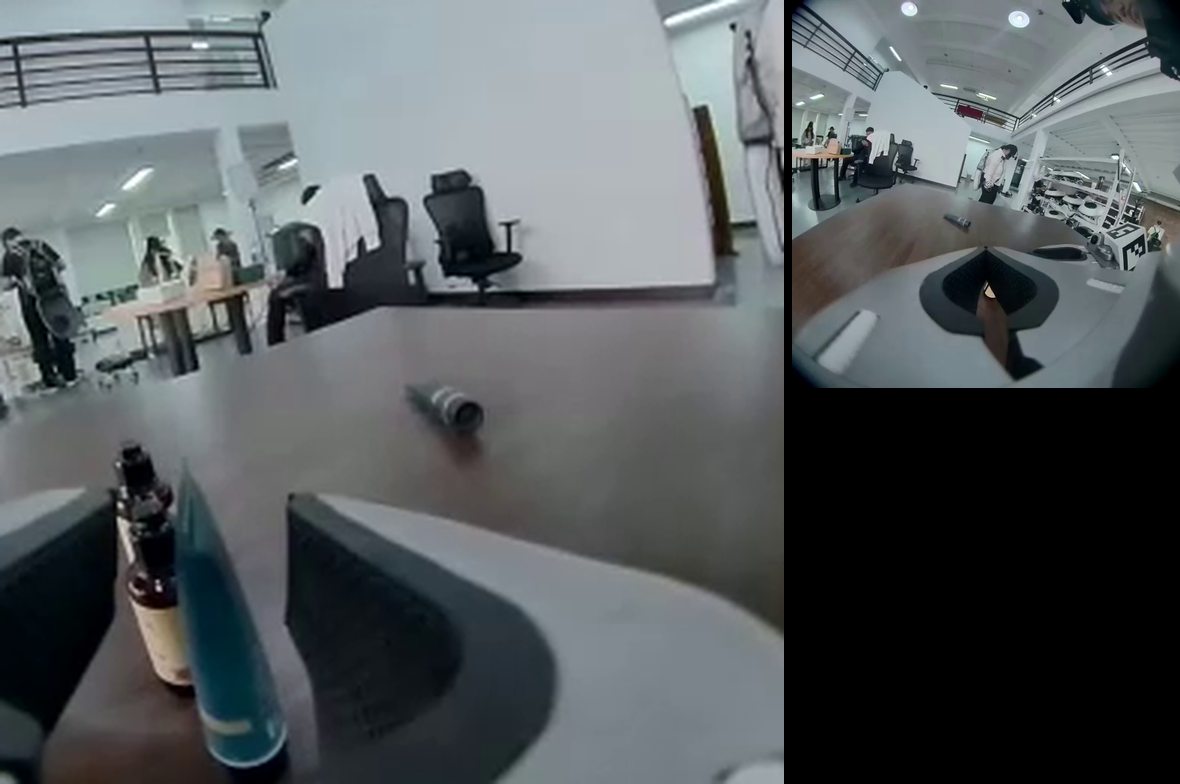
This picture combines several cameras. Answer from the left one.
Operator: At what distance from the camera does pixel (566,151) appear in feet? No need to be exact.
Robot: 10 feet.
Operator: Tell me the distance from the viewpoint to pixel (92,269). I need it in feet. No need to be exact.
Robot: 16 feet.
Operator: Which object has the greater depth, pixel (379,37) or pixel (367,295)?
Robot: Pixel (379,37).
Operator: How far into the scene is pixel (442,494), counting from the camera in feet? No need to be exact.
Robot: 1 foot.
